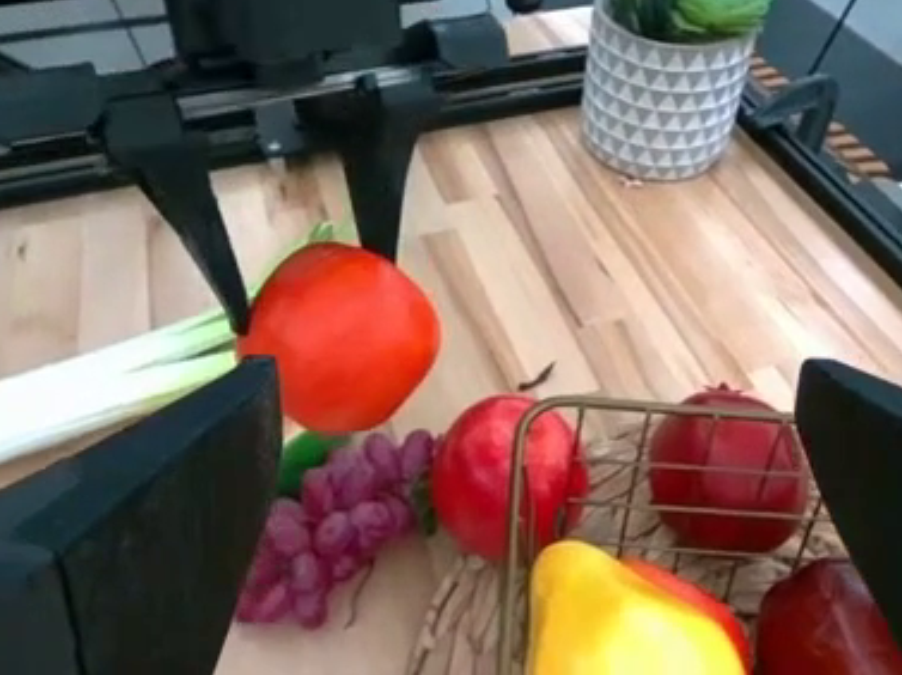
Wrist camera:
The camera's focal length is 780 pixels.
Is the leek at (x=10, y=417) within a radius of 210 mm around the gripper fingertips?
no
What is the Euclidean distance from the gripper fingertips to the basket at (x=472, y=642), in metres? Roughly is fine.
0.31 m
